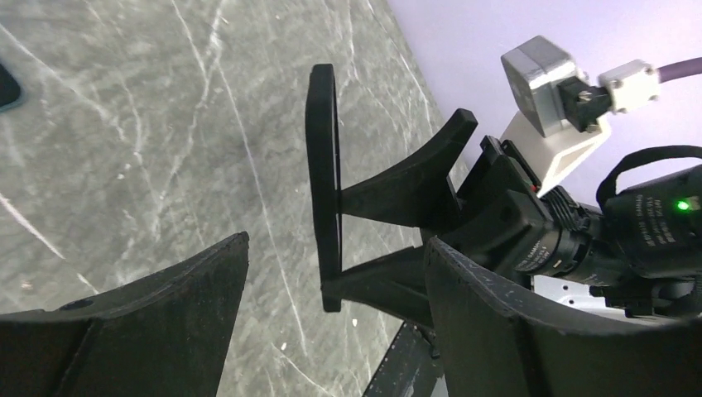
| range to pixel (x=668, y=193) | 18.5 centimetres. |
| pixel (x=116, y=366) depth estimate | 6.6 centimetres. |
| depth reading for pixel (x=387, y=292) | 21.1 centimetres. |
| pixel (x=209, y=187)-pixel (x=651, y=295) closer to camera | Pixel (x=651, y=295). |
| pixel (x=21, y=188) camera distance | 25.2 centimetres. |
